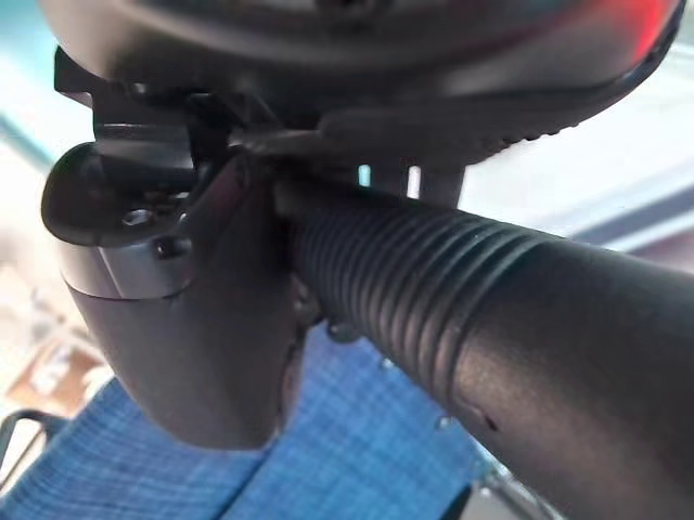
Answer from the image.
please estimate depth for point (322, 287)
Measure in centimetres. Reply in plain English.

It's 7.8 cm away.

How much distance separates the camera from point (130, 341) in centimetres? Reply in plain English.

I'd say 6.1 cm.

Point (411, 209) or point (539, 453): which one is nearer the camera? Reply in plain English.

Point (539, 453) is nearer the lens.

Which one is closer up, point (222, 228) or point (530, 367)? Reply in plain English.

Point (530, 367) is in front.

